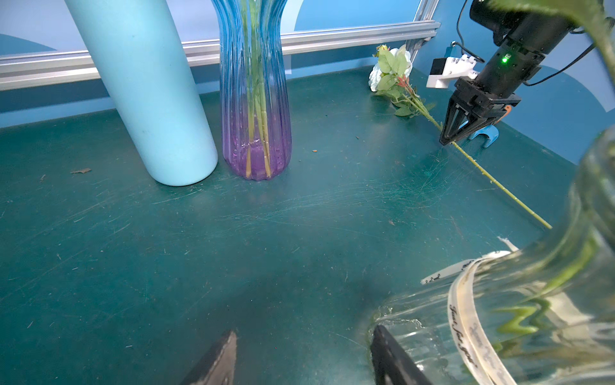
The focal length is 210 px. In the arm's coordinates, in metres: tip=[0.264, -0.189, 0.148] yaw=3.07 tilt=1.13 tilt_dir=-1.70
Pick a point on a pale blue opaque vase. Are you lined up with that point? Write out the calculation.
Pale blue opaque vase: at (127, 29)
Going straight down, the gripper lands at: (289, 358)
Gap right in the picture ~ -0.146 m
Gap up in the picture ~ 0.194 m
Picture right, in the arm's axes = (cos(yaw), sin(yaw)) = (cos(3.07), sin(3.07)) = (-0.997, 0.072)
Picture up, in the arm's axes = (-sin(yaw), cos(yaw)) = (-0.072, -0.997)
Move = gap right * picture right + gap up * picture up = -0.146 * (-0.997, 0.072) + 0.194 * (-0.072, -0.997) = (0.132, -0.204) m
Goal = tip + move = (0.264, -0.189) + (0.132, -0.204) = (0.396, -0.393) m
Length of the move = sqrt(0.132**2 + (-0.204)**2) = 0.243 m
Lined up (within 0.02 m)? 0.243 >= 0.02, so no
